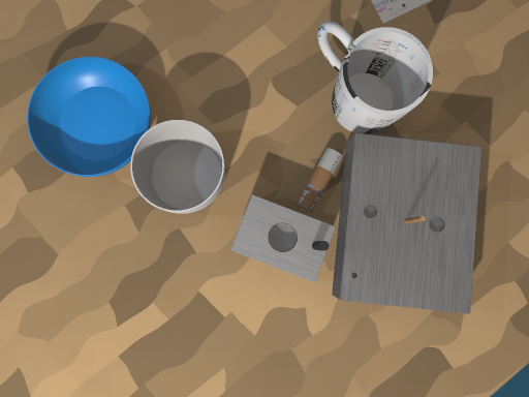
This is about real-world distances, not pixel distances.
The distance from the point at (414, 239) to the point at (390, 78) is 165mm.
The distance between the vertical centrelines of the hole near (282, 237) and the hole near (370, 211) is 84mm.
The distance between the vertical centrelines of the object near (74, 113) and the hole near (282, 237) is 217mm.
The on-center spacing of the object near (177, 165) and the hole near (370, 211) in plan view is 179mm.
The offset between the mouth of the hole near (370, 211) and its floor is 6mm.
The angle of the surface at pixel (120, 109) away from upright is 90°.
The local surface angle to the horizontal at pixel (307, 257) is 0°.
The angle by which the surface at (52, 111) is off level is 38°.
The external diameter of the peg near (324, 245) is 8mm.
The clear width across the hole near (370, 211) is 13mm.
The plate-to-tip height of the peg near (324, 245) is 52mm.
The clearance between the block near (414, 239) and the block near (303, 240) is 9mm.
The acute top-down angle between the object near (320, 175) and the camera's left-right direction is 60°.
